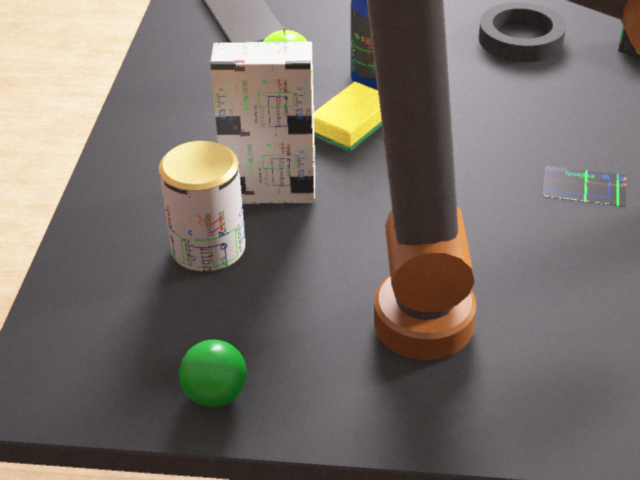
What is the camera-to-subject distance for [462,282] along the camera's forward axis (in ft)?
2.881

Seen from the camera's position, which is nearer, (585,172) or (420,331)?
(420,331)

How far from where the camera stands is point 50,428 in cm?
88.4

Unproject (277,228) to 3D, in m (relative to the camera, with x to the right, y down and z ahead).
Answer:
(-0.044, -0.012, 1.073)

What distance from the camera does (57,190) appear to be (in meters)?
2.254

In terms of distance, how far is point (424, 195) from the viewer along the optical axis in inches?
32.66

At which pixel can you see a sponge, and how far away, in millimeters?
(348, 117), 1171 millimeters

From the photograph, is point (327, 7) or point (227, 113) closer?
point (227, 113)

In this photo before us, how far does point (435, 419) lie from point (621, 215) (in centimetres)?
33.9

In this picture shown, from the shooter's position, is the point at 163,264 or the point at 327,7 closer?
the point at 163,264

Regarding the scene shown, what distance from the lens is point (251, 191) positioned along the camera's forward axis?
1.092m

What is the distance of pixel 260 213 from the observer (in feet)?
3.579

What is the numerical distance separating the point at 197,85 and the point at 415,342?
0.509 metres

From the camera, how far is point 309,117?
102.9 centimetres

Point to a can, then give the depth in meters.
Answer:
(203, 205), 0.965 meters

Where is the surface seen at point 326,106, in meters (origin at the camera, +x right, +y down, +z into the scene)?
(0.007, -0.152, 1.188)

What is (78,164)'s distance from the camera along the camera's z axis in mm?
1159

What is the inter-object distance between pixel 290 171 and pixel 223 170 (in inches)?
4.81

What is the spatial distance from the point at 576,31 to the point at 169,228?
64.4 cm
